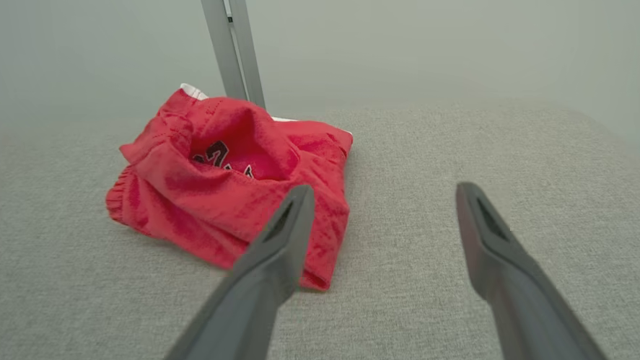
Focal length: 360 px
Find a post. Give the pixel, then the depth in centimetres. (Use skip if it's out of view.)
(220,2), 66.9cm
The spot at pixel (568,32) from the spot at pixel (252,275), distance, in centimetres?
82.0cm
